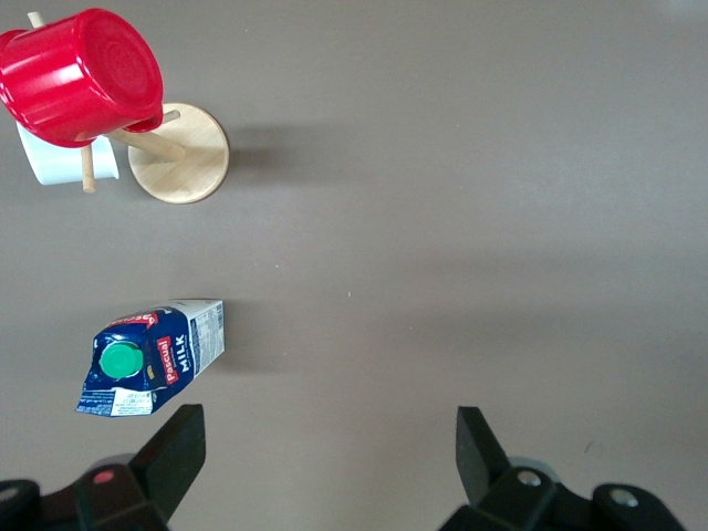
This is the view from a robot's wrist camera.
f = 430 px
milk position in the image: (155, 356)
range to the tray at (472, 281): Not in this picture.
